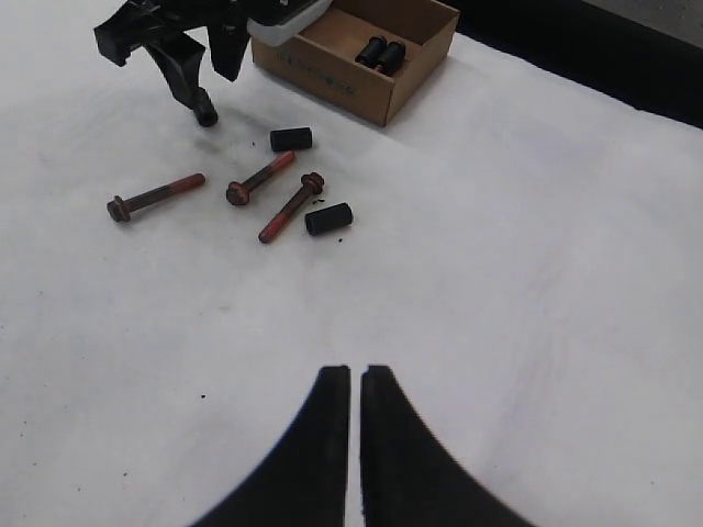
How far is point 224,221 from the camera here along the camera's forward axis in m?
0.42

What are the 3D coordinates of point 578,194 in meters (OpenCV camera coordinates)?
(0.200, -0.039, 0.481)

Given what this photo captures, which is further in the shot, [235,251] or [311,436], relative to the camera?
[235,251]

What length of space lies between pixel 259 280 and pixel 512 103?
329 millimetres

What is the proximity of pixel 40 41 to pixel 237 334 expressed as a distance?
0.38m

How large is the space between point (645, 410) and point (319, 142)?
32.9 cm

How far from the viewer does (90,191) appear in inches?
16.60

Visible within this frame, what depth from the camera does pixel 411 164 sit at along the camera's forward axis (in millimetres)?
481

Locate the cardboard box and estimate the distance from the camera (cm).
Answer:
(331, 82), 50.1 cm

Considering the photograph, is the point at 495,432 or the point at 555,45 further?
the point at 555,45

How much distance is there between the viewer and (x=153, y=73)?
51.4cm

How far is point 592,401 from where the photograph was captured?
14.26 inches

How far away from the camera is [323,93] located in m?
0.52

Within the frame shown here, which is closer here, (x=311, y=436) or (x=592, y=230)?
(x=311, y=436)

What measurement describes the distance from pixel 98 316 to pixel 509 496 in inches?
11.23

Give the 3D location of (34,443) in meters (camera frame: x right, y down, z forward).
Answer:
(-0.185, 0.118, 0.309)

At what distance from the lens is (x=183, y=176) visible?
442 mm

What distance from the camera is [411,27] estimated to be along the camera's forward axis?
0.58m
